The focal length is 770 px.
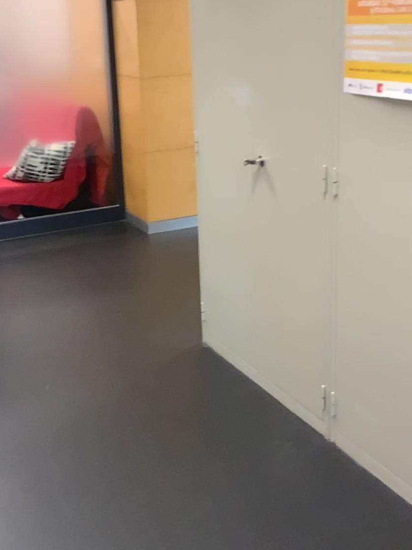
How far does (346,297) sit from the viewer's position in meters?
2.58

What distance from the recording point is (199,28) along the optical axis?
3.04 m

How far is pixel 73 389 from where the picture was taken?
10.7 feet

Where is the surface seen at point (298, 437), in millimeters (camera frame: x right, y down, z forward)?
(335, 589, 2865)

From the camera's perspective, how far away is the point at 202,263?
3.44 metres

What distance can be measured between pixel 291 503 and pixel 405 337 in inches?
25.2

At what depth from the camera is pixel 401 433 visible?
2449 millimetres

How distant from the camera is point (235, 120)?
118 inches

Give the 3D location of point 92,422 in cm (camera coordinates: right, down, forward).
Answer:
(-44, 57, 300)

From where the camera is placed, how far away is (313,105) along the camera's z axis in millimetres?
2535

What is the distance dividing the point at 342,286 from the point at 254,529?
817mm

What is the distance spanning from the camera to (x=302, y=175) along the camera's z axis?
8.79ft

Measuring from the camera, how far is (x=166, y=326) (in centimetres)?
386

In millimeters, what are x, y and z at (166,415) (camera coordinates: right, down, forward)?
(-157, 547, 3044)
